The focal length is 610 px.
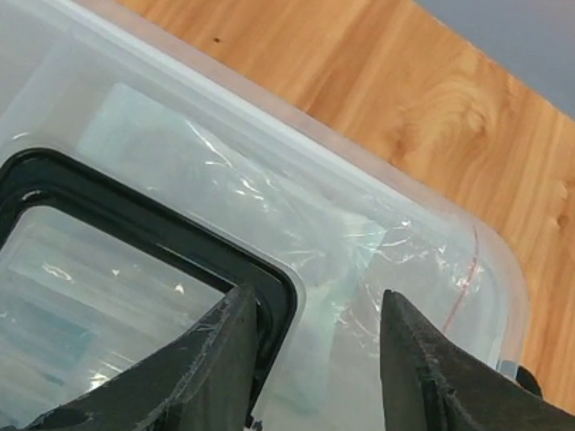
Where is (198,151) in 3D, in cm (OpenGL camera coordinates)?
(-4.2, 3.0, -29.2)

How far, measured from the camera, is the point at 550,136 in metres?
0.394

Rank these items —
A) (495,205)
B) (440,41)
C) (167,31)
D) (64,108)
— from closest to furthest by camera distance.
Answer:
(64,108)
(167,31)
(495,205)
(440,41)

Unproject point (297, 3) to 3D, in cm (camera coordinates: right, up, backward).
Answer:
(0.6, 12.2, -35.4)

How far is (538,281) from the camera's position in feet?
1.160

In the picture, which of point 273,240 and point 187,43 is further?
point 187,43

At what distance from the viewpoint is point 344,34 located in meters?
0.359

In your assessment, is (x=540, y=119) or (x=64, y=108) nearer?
(x=64, y=108)

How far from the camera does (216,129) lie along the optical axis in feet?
0.979

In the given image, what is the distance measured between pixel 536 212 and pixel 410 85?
111mm

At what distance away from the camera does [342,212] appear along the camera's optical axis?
1.030 ft

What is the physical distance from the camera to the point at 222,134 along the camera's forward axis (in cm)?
29.8

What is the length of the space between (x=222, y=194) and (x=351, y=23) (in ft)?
0.475

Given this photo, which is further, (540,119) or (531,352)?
(540,119)

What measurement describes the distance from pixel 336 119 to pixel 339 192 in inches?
1.90

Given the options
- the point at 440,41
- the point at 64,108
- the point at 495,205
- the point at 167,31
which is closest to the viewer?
the point at 64,108

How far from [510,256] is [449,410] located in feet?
0.967

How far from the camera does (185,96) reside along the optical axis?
0.974 ft

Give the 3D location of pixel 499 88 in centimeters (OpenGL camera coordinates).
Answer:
(13.8, 8.3, -39.2)

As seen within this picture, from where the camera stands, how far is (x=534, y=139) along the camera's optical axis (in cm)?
38.9

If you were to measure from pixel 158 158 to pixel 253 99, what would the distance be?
0.067 meters

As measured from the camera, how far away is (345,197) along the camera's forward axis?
1.033 feet

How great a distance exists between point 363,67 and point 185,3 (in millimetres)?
105
